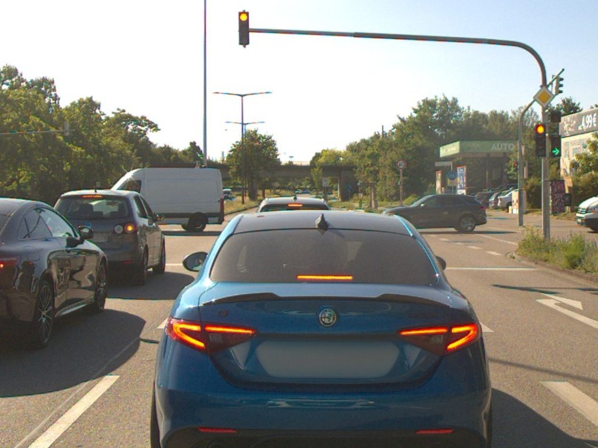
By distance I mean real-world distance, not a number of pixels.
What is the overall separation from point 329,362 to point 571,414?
2927mm

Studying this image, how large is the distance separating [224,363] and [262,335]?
269 mm

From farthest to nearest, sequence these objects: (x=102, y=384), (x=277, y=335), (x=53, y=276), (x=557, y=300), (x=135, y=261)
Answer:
(x=135, y=261) → (x=557, y=300) → (x=53, y=276) → (x=102, y=384) → (x=277, y=335)

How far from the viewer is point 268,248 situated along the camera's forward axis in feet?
16.5

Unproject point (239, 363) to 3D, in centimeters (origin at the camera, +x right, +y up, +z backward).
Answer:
(-29, -64, -462)

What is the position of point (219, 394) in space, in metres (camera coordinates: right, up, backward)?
(-0.38, -0.78, -4.56)

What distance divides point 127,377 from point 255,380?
3.62 metres

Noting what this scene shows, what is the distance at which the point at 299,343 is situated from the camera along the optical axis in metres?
4.45

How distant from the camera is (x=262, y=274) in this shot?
16.4ft

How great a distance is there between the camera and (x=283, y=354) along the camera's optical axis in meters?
4.43

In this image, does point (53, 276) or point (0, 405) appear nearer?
point (0, 405)

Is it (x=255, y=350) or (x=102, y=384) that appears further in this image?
(x=102, y=384)

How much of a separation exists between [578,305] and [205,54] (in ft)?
163

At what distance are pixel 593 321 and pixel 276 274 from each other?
8.20 m

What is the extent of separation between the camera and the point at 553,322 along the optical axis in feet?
39.3

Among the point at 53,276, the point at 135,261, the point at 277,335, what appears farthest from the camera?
the point at 135,261

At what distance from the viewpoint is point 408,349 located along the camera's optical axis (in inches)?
181

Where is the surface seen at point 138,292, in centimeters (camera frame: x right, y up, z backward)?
(-255, -103, -1517)

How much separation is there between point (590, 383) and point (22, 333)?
206 inches

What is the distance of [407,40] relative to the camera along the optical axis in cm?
2459

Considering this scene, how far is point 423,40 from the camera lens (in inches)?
965

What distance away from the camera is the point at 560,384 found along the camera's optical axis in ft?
26.0

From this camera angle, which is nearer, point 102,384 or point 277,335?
point 277,335
